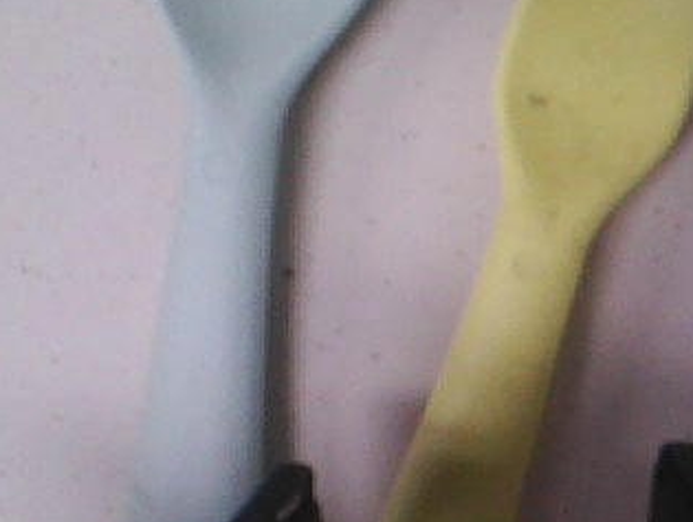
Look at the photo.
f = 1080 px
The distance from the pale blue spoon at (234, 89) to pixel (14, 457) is 6 centimetres.
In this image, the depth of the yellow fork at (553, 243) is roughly 12 centimetres.
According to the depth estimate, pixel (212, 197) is 14 centimetres from the camera.
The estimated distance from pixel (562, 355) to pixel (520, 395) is 1 centimetre.
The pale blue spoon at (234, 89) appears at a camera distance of 14 centimetres.
